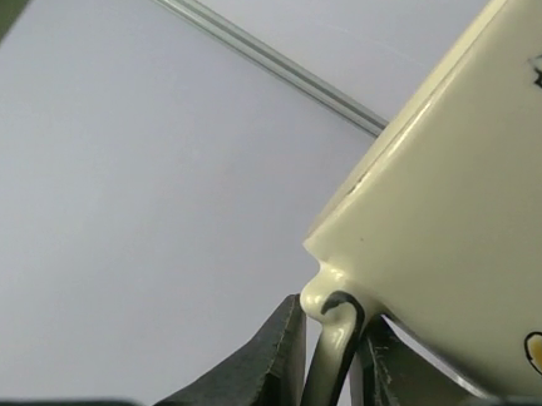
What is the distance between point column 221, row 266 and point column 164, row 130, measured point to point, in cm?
Roughly 25.4 cm in a straight line.
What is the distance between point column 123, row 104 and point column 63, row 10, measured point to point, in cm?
Roughly 20.4 cm in a straight line.
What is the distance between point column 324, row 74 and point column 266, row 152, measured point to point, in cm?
Roughly 17.5 cm in a straight line.
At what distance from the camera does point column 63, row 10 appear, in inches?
Its depth is about 39.8 in.
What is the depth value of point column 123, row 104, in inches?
Estimated at 38.2 in.
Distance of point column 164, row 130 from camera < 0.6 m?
no
